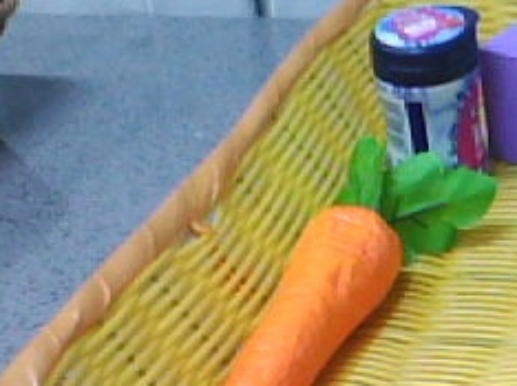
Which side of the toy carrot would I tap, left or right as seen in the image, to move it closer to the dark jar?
Left
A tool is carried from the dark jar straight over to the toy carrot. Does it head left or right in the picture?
Left
